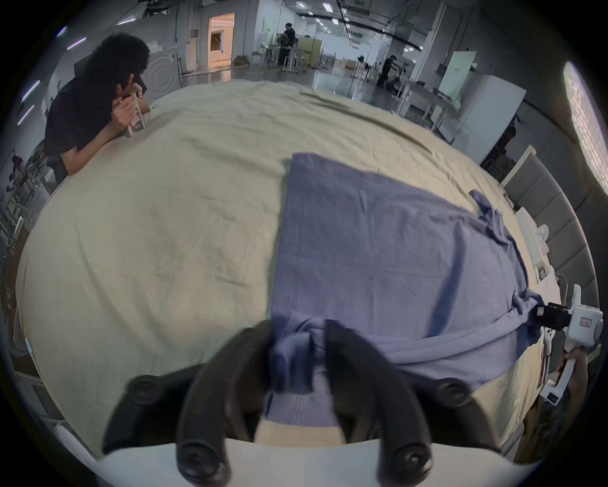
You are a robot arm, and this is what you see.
Out of point (196, 231) and point (353, 217), which one is the farther away?
Answer:
It would be point (353, 217).
Need to know how much deeper point (182, 147) is than point (338, 223).
Answer:
Approximately 3.8 centimetres.
Pick the nearer of point (415, 212) and point (303, 252).
Answer:
Point (303, 252) is in front.
Distance of point (400, 109) from the lens?
Answer:
Its depth is about 235.6 centimetres.
Now find how far point (400, 109) is from point (353, 217).
Answer:
Approximately 365.5 centimetres.
